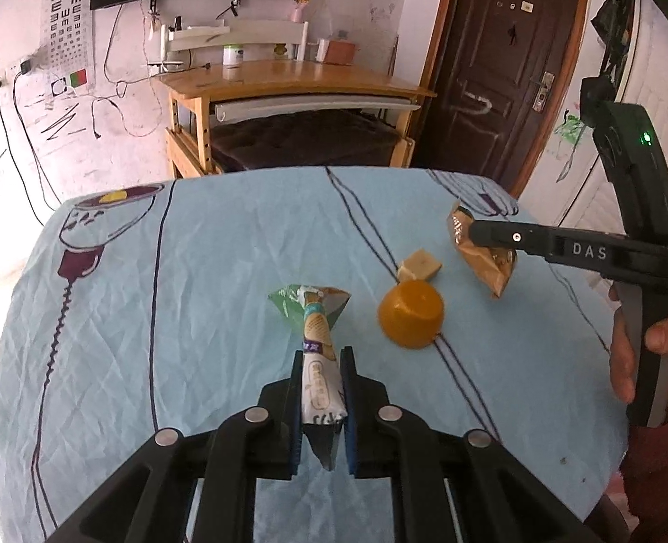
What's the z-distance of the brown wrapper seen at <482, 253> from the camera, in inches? 7.5 inches
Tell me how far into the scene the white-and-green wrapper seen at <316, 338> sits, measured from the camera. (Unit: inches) 4.3 inches
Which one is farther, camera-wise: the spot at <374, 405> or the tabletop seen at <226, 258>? the tabletop seen at <226, 258>
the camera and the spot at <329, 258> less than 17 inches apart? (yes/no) yes
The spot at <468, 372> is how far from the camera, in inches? 6.3 inches
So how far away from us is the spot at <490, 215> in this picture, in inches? 12.2 inches
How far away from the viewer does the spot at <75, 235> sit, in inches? 7.0 inches
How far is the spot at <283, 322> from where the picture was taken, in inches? 6.5 inches
